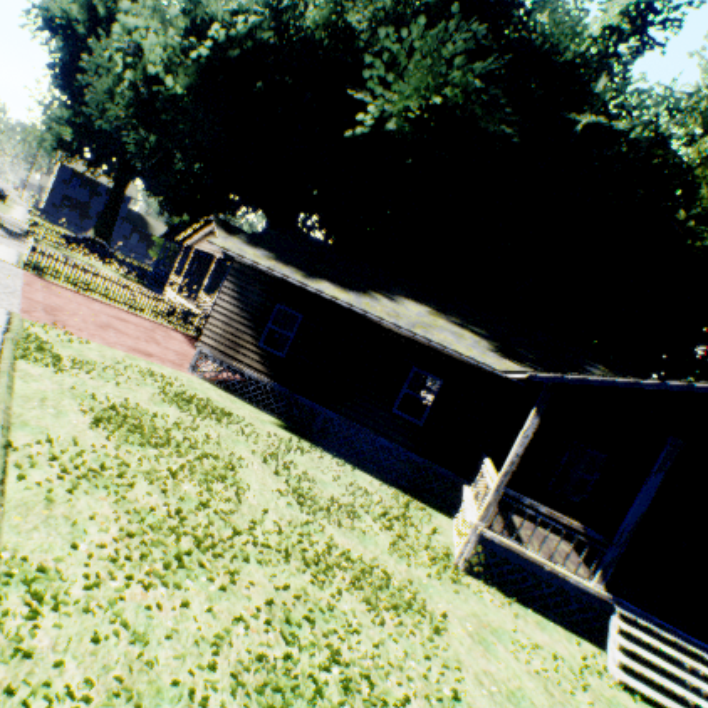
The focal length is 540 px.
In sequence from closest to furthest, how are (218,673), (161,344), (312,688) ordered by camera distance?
(218,673) → (312,688) → (161,344)

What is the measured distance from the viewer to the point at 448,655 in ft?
26.6

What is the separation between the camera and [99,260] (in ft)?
142

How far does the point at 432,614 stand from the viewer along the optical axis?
910cm

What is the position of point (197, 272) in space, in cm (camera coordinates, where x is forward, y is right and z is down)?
(6200, -1887, -956)

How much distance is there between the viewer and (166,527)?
24.7ft

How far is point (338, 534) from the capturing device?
34.8 feet

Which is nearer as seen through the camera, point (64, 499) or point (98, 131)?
point (64, 499)

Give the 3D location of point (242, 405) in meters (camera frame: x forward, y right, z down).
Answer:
(17.57, -3.81, 1.74)

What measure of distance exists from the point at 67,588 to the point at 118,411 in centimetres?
634

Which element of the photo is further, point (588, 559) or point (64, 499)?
point (588, 559)

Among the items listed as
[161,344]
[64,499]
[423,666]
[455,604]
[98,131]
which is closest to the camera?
[64,499]

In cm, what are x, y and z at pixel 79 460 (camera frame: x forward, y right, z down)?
(815, -446, 174)

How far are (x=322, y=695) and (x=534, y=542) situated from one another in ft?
29.4

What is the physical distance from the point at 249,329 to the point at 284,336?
8789 mm

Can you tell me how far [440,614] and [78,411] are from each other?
7.70 metres

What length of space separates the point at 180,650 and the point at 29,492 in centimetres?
308

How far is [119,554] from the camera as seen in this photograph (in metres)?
6.23

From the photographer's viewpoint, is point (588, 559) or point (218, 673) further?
point (588, 559)

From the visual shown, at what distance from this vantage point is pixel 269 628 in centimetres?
646

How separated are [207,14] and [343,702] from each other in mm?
21126

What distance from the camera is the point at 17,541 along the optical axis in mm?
5585

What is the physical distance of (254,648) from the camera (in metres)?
5.94
